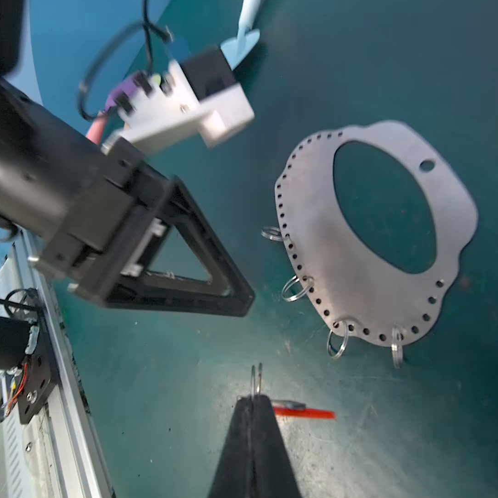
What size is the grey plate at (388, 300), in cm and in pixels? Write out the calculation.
Actual size ≈ 15.8 cm
Edges: (330, 131), (431, 328)
Size in pixels = √((431 − 330)² + (328 − 131)²) = 221 px
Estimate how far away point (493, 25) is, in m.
0.21
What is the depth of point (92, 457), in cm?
29.4
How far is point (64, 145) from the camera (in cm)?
14.6
